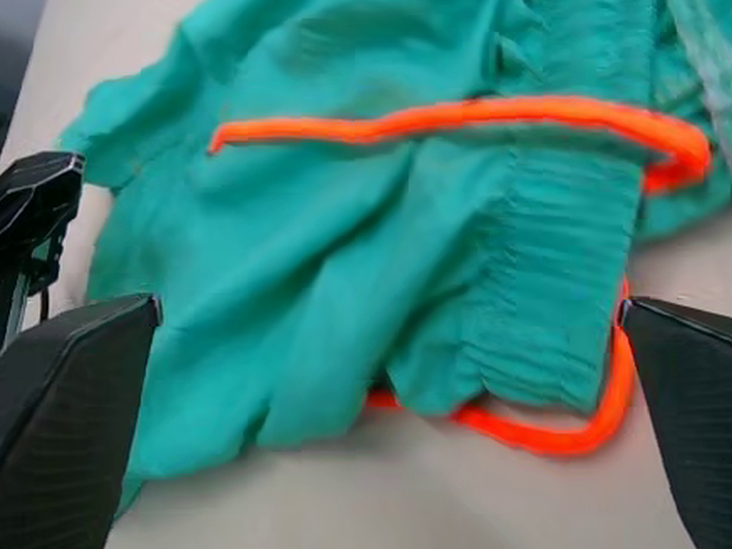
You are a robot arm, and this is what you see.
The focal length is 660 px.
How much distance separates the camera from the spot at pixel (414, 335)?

It's roughly 6.3 in from the lens.

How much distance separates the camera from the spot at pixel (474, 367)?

It's roughly 6.0 in from the lens.

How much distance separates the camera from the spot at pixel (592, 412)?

It's roughly 5.5 in from the lens.

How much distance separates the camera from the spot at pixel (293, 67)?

It's roughly 9.4 in from the lens.

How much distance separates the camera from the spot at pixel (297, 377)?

It's roughly 7.0 in from the lens.

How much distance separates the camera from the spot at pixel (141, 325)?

It's roughly 3.7 in from the lens.

